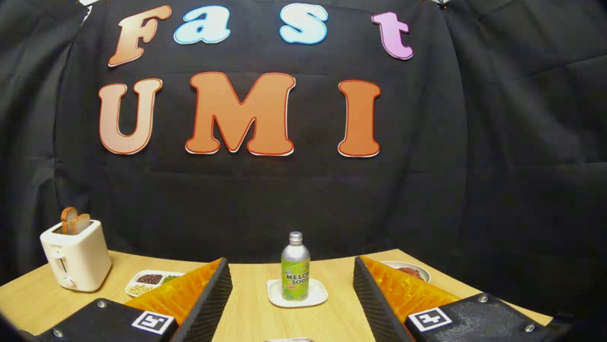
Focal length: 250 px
How far is pixel 254,203 from me, looking through this camera, in meters? No need to be exact. Leave out the unit.
Answer:
0.81
Is pixel 349,295 further away from the camera than pixel 211,34?
Answer:
nope
How far from the camera would you say pixel 379,197 is, in meters? No need to be exact. Leave out the unit.
Answer:
0.88
How much distance separates the camera from pixel 226,245, in meters? No need to be exact. Leave out the unit.
Answer:
0.81
